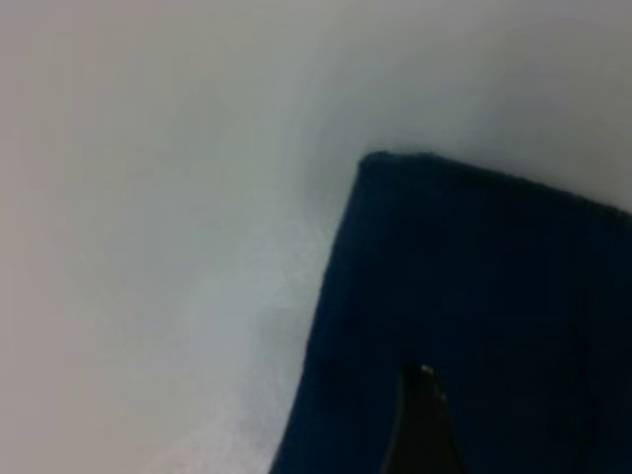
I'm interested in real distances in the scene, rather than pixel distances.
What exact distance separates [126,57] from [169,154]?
0.096ft

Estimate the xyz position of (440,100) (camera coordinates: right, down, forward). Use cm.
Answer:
(3.7, -4.0, 17.0)

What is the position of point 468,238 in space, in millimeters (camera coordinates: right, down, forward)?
(42, -1, 161)

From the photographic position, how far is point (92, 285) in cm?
17.2

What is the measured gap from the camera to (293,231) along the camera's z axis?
0.172 meters

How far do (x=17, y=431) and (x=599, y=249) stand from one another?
170 mm

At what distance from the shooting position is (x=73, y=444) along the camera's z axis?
17.4 cm

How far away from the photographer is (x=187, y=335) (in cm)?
17.3

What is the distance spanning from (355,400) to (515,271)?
0.056 metres

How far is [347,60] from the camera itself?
0.558 feet

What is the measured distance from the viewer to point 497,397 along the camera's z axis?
6.42 inches

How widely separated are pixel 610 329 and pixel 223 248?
0.108 meters

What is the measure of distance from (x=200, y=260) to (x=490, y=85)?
0.314 ft

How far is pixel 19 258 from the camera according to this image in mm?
172

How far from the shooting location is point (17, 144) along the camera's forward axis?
0.561 ft

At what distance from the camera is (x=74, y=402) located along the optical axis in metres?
0.174

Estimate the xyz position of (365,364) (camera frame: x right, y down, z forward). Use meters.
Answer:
(0.015, 0.034, 0.165)

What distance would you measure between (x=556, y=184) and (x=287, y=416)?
10.1 cm
